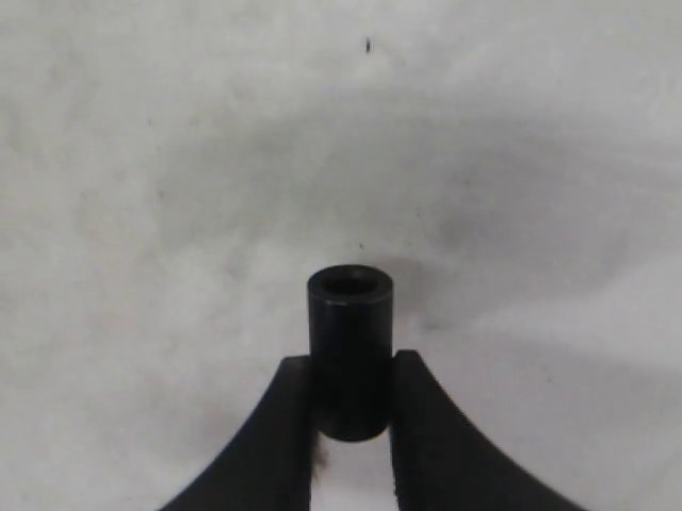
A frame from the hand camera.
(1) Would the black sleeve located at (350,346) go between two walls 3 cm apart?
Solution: yes
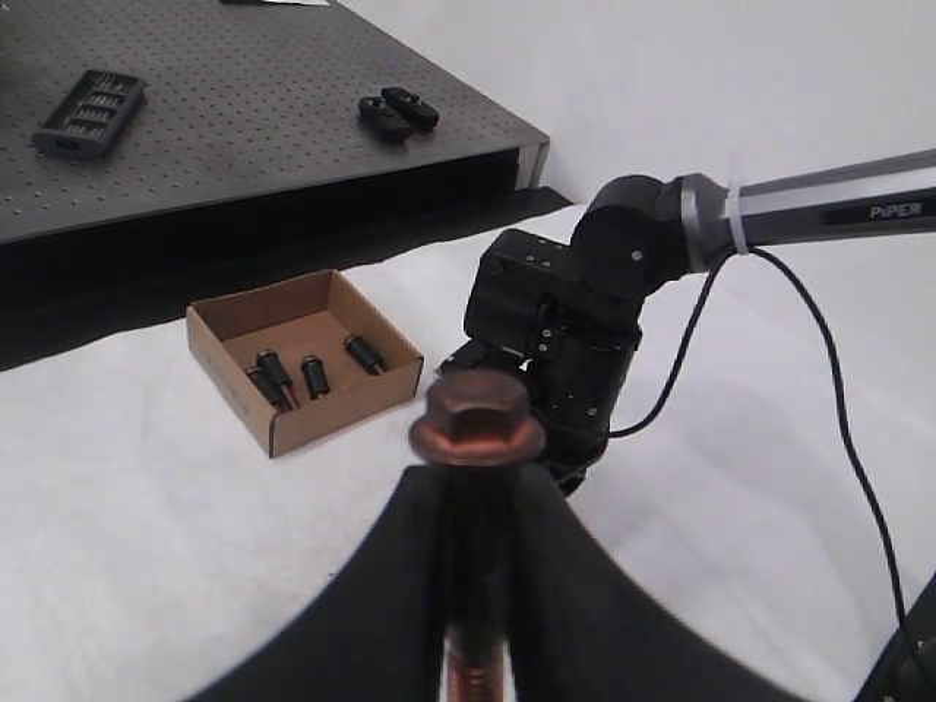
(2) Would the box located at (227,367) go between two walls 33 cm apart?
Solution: yes
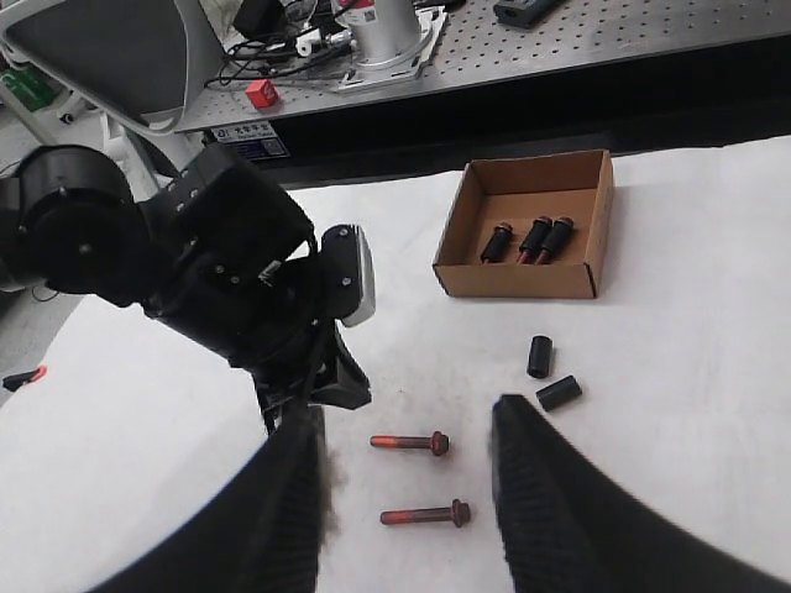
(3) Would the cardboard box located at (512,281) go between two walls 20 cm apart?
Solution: yes
